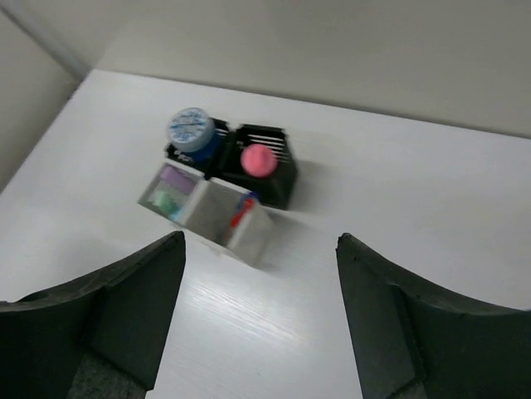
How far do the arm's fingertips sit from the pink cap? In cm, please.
27.4 cm

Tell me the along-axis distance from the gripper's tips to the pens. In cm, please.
18.3 cm

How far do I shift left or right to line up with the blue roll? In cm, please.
left by 10.9 cm

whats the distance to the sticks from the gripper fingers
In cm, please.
36.7 cm

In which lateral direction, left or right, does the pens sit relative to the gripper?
left

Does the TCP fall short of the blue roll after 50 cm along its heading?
no

